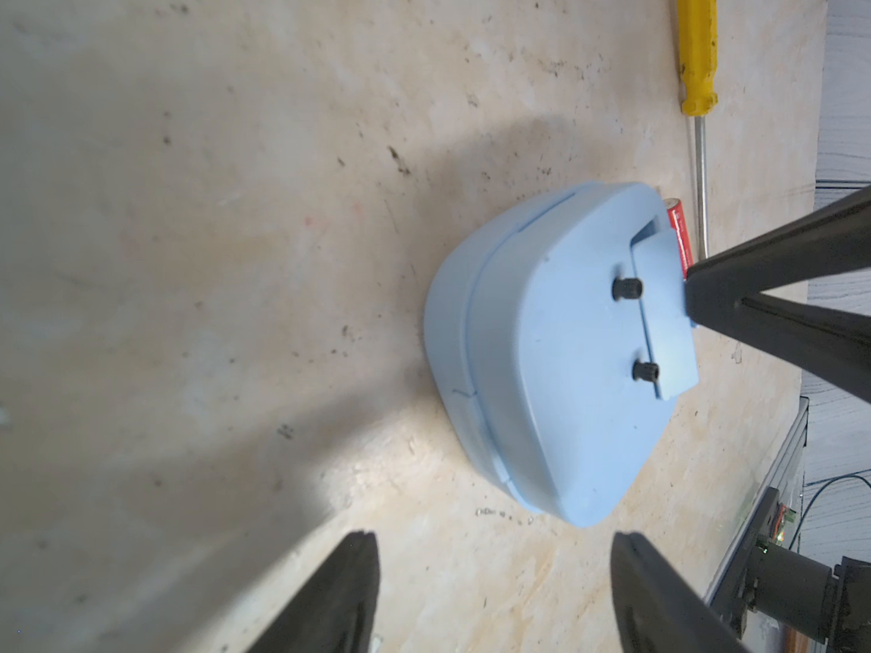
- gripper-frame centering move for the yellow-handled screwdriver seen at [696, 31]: 4.1 inches to the right and 4.6 inches up
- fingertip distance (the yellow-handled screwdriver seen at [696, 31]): 9.2 inches
